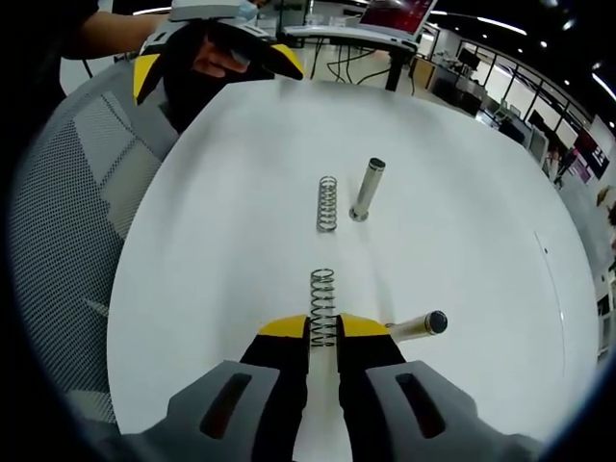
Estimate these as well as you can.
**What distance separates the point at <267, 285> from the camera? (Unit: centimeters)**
approx. 13.1 cm

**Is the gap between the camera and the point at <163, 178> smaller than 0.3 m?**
yep

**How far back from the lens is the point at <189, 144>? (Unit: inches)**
approx. 8.6 in

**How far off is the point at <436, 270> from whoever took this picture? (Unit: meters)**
approx. 0.147 m

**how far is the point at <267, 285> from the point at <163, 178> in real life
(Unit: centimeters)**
approx. 17.9 cm

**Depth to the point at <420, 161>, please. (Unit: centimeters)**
approx. 23.5 cm

